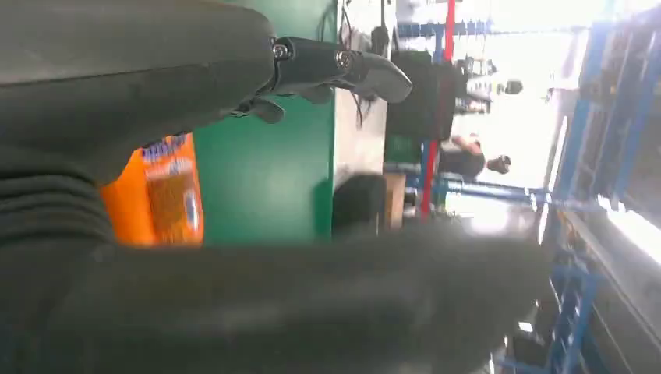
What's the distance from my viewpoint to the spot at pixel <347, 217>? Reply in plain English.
The distance between the lens and the spot at pixel <347, 217> is 0.981 metres.
